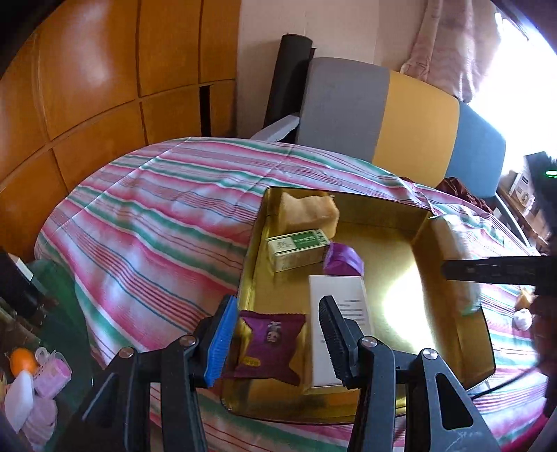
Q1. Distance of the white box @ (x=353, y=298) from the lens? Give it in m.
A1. 0.165

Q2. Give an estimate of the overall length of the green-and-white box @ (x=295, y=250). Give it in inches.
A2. 2.8

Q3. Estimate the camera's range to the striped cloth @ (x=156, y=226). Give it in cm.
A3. 29.2

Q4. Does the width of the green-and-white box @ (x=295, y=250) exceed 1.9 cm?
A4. yes

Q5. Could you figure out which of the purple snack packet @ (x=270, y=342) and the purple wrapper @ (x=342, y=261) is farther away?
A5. purple wrapper

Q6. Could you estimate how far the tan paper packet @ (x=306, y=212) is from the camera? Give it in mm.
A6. 262

